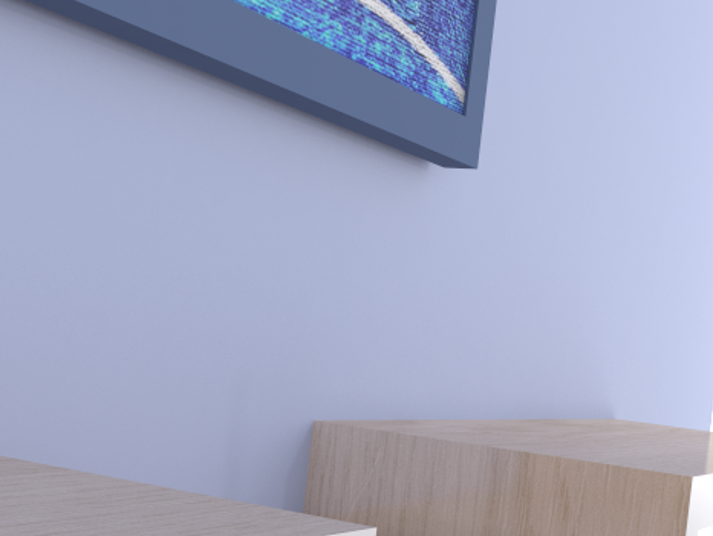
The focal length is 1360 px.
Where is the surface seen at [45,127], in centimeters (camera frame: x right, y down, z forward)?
(-27, -12, 119)

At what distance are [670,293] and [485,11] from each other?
4.69 feet

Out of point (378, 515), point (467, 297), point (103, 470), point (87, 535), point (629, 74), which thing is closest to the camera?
point (87, 535)

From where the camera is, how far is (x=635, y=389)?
2935mm

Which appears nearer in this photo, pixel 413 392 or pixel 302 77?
pixel 302 77

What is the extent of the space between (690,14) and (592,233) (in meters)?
0.74

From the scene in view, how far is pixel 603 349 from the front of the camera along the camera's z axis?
2.71 meters

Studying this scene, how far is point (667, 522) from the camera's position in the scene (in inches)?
57.5

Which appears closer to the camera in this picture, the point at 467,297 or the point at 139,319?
the point at 139,319

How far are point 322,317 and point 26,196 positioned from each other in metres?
0.57

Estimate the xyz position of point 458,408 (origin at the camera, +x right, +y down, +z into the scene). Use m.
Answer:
(0.15, 0.21, 2.07)

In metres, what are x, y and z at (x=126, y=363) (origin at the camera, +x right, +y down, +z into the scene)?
(-0.23, 0.09, 1.31)

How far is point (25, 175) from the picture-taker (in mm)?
1167

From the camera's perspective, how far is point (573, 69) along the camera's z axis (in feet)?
7.89

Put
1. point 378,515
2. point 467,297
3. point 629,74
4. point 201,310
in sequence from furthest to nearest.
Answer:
point 629,74
point 467,297
point 378,515
point 201,310

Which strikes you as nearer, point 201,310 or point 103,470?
point 103,470

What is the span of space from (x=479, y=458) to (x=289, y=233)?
34 cm

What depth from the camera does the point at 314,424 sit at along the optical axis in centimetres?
166

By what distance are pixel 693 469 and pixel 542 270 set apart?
814mm

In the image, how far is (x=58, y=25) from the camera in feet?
3.91

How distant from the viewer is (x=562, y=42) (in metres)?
2.34

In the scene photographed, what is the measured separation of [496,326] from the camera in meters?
2.19

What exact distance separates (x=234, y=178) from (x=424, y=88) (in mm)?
350
